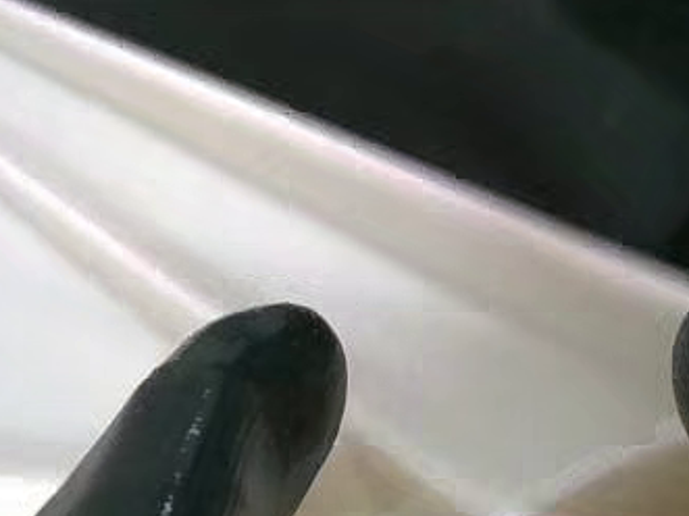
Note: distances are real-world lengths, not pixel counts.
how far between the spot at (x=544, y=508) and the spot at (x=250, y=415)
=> Approx. 5.2 cm.
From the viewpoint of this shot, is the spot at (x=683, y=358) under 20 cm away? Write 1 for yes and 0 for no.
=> 1
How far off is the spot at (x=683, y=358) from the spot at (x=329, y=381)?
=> Approx. 4.1 cm.
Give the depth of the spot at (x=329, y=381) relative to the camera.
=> Approx. 9.7 cm.
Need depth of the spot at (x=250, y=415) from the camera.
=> Approx. 7.5 cm.
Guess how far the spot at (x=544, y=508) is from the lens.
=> Approx. 10.9 cm.
